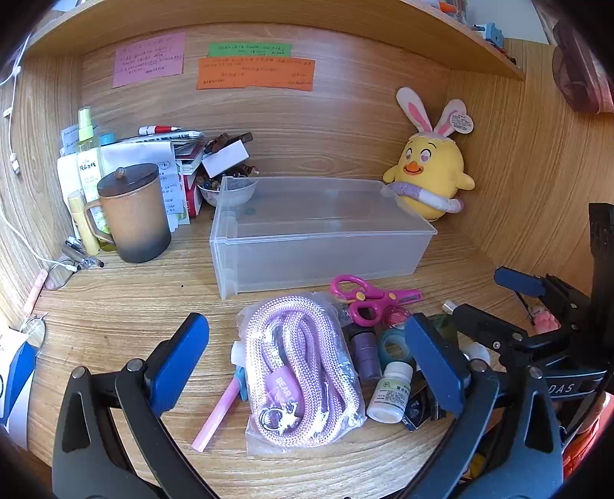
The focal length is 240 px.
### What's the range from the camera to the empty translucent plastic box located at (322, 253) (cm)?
about 23.9 cm

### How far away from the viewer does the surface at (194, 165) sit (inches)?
about 12.4 in

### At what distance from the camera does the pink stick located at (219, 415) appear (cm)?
about 13.6 cm

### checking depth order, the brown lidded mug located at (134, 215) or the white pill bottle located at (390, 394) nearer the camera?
the white pill bottle

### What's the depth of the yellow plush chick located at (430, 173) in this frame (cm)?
about 36.9 cm

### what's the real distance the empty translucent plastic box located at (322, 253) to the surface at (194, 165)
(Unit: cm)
about 24.2 cm

